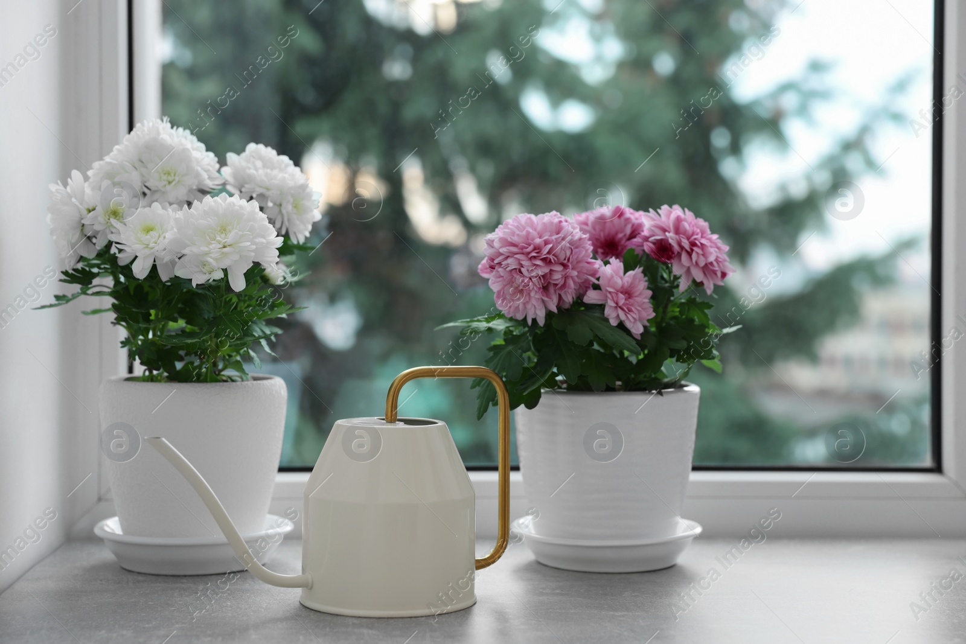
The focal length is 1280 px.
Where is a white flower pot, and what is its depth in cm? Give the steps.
Pixel: (204, 439)
Edges: (107, 468), (283, 431)
Size in the image = √((283 - 107)² + (468 - 431)²) = 180 px
Physical size ≈ 13.7 cm
Distance = focal length · physical size / size in the image = 1280 · 13.7 / 180 = 97.4 cm
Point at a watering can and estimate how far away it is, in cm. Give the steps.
Pixel: (383, 512)
Edges: (238, 555), (507, 477)
Size in the image = √((507 - 238)² + (555 - 477)²) = 280 px
Physical size ≈ 19.3 cm
Distance = focal length · physical size / size in the image = 1280 · 19.3 / 280 = 88.2 cm
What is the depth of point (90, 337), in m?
1.150
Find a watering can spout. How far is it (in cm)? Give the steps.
Pixel: (224, 519)
Edges: (151, 436), (286, 587)
Size in the image = √((286 - 151)² + (587 - 436)²) = 203 px
Physical size ≈ 14.0 cm
Distance = focal length · physical size / size in the image = 1280 · 14.0 / 203 = 88.3 cm
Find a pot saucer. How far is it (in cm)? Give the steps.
Pixel: (188, 550)
Edges: (111, 551), (281, 542)
Size in the image = √((281 - 111)² + (551 - 542)²) = 170 px
Physical size ≈ 13.1 cm
Distance = focal length · physical size / size in the image = 1280 · 13.1 / 170 = 98.6 cm
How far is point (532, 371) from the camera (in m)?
1.002
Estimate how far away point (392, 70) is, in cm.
137.2
